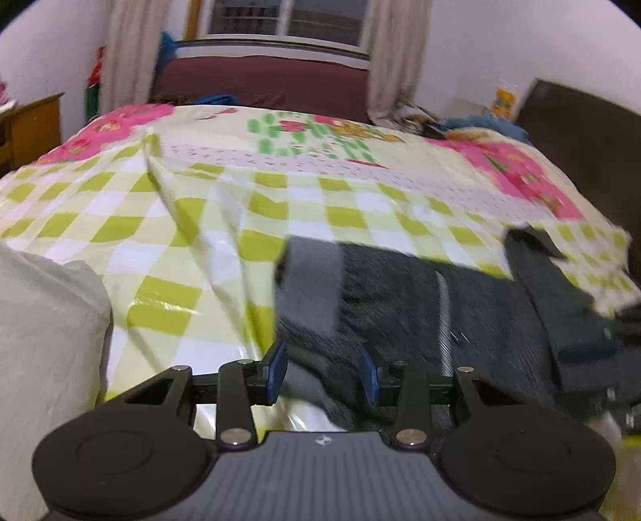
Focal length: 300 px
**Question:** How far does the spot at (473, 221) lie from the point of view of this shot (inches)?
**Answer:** About 20.7 inches.

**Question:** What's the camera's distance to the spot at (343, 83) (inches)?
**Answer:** About 70.4 inches from the camera.

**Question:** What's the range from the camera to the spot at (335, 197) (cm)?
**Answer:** The spot at (335, 197) sits about 45.9 centimetres away.

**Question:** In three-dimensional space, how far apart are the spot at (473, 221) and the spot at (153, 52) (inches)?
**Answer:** I get 86.8 inches.

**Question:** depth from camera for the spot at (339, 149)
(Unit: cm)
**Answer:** 68.6 centimetres.

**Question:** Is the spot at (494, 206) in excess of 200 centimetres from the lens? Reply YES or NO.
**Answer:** NO

